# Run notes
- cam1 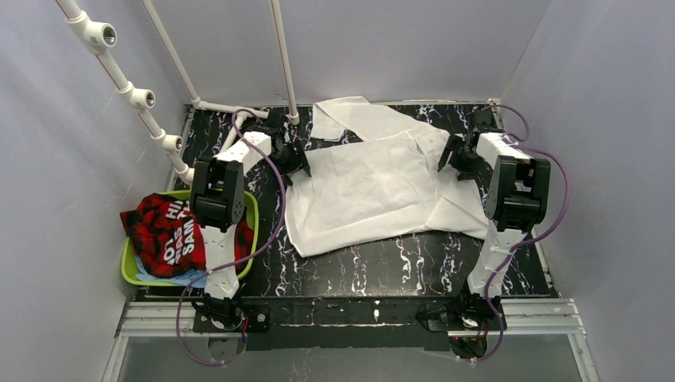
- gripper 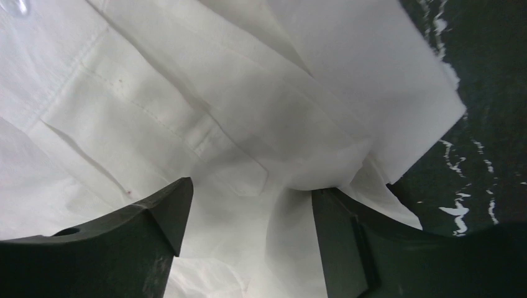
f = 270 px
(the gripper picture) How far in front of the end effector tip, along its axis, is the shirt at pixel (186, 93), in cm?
2.9 centimetres
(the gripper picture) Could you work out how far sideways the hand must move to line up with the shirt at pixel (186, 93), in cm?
3.2 centimetres to the left
